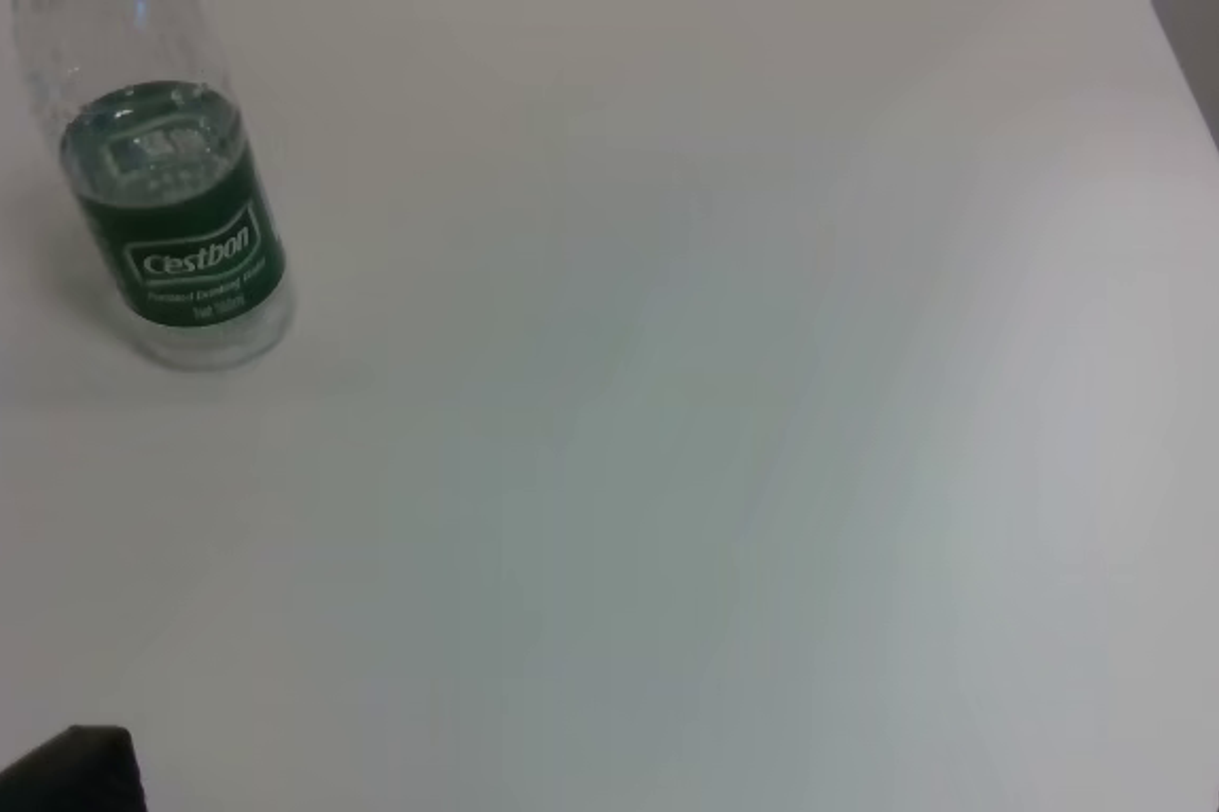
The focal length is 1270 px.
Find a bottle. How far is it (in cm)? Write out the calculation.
Location: (130, 90)
Opposite edges: (77, 198), (249, 143)
Apparent span = √((249 − 77)² + (198 − 143)²) = 181 px
Physical span ≈ 4.9 cm
Distance from the camera = focal length × physical span / apparent span = 1270 × 4.9 / 181 = 34.4 cm
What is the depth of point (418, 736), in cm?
34.8
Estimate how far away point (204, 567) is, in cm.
38.0
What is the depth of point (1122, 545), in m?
0.395
